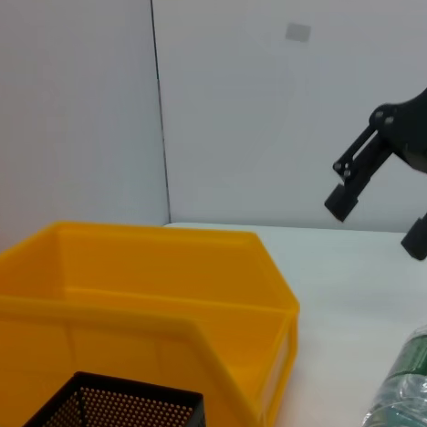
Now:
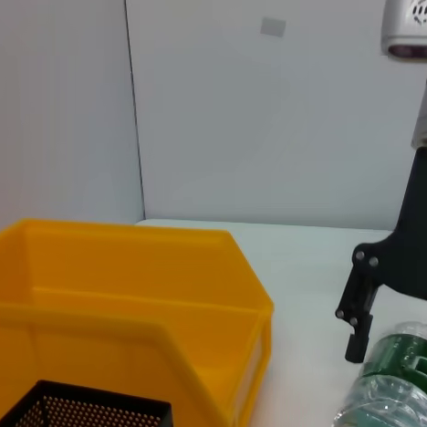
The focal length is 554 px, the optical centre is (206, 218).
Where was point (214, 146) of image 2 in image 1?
[240, 150]
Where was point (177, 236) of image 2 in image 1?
[206, 237]
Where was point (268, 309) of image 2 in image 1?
[294, 309]
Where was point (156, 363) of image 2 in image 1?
[187, 358]
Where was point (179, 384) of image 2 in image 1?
[210, 379]
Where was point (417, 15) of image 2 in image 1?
moved
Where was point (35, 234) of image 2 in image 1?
[67, 235]
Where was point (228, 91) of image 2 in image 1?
[254, 95]
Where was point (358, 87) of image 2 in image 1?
[384, 89]
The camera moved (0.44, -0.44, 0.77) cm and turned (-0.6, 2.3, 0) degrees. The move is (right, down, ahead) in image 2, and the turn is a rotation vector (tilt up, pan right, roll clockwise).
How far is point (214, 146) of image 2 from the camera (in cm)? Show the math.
Same point in image 1: (240, 150)
Lens distortion: small
Corrected for the turn = (240, 150) rotated by (0.6, -2.3, 0) degrees = (218, 144)
Parallax in x = 218 - 214 = 4 px, too small to triangulate
Depth by eye ≈ 78.1 cm
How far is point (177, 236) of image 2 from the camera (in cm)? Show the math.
Same point in image 1: (206, 237)
Lens distortion: small
Corrected for the turn = (206, 237) rotated by (0.6, -2.3, 0) degrees = (184, 231)
Parallax in x = 184 - 177 = 7 px, too small to triangulate
Depth by eye ≈ 43.5 cm
